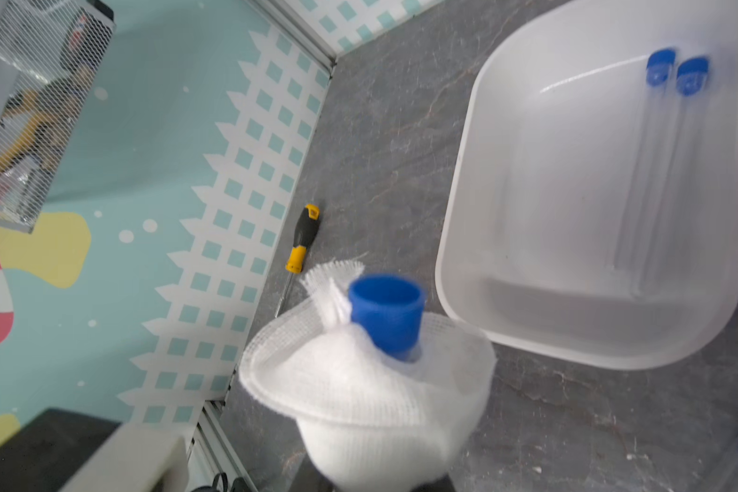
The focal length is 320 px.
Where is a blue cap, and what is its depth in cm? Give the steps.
Position in the image: (692, 72)
Endpoints: (692, 58), (692, 94)
Span in the image = 94 - 58 = 36 px
Actual span ~ 2.5 cm
Depth = focal length * actual span / span in the image = 320 * 2.5 / 36 = 22.2 cm
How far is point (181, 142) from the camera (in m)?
0.557
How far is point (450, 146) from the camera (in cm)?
37.5
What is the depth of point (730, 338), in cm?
18.5
